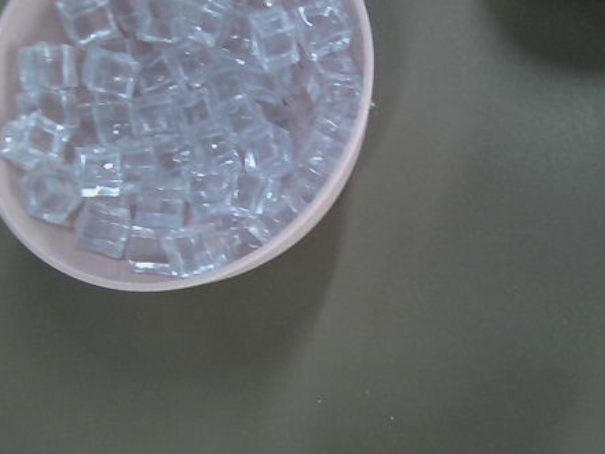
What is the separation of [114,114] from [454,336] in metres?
0.22

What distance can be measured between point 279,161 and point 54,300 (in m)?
0.18

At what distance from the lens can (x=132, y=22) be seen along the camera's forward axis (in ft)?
1.18

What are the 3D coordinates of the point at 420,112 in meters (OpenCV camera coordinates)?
(0.069, -0.067, 0.371)

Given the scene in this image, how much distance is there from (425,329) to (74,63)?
0.23 metres

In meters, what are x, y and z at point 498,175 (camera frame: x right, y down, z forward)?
(0.110, -0.029, 0.351)

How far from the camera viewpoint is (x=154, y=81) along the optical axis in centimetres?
36.0

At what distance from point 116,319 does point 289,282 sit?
0.11m

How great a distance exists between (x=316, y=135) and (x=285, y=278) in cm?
9.2

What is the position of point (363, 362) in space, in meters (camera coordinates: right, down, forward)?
(0.034, 0.075, 0.348)

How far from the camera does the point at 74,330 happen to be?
39.7cm

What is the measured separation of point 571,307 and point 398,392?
103 mm

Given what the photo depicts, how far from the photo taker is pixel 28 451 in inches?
15.25

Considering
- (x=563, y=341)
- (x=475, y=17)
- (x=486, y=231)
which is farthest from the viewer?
(x=475, y=17)

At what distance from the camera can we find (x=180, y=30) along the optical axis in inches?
13.86

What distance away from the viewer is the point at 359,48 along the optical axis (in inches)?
11.75

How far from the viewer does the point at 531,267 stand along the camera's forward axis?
1.102 feet

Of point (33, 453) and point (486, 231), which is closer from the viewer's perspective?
point (486, 231)

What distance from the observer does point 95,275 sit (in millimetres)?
299

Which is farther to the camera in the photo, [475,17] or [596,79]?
[475,17]

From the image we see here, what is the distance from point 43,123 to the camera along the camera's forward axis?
338mm

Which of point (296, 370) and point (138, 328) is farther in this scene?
point (138, 328)

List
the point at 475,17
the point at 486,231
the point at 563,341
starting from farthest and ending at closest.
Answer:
the point at 475,17 > the point at 486,231 > the point at 563,341
